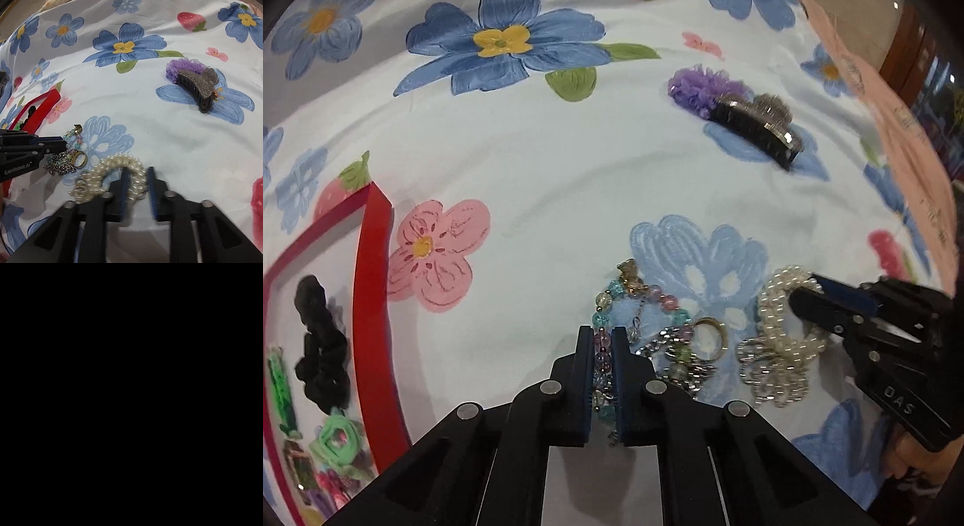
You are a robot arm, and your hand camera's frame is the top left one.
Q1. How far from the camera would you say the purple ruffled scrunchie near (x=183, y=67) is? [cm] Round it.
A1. 19 cm

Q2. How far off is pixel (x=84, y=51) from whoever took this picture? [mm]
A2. 397 mm

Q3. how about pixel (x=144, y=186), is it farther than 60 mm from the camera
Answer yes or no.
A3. yes

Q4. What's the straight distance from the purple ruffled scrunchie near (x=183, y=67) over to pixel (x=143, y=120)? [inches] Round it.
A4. 5 in

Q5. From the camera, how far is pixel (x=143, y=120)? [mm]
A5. 158 mm

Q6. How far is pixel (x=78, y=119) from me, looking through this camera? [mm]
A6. 196 mm

